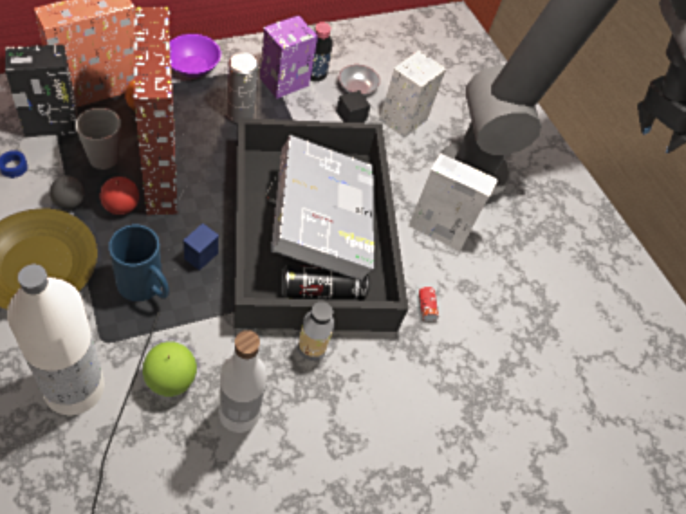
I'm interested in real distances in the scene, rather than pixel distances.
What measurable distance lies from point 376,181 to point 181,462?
0.586 meters

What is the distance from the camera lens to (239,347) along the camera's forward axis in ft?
2.747

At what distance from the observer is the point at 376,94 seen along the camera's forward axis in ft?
4.732

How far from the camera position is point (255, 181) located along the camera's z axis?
1268mm

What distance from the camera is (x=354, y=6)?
1630mm

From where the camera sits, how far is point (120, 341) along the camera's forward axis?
1.060 metres

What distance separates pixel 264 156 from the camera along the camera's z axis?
4.277 ft

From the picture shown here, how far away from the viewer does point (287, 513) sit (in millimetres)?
969

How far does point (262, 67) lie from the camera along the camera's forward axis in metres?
1.385

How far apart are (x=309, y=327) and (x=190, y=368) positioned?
180 millimetres

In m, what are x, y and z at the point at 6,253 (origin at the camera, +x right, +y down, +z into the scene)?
(-0.547, -0.005, 1.103)

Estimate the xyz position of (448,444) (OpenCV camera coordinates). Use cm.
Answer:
(15.0, 27.1, 106.3)

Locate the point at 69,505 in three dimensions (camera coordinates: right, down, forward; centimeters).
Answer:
(-36.4, 33.3, 92.2)

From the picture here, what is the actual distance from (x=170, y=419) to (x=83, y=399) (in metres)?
0.127

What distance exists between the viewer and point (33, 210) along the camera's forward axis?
113.3 centimetres

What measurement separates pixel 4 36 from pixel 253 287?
29.13 inches
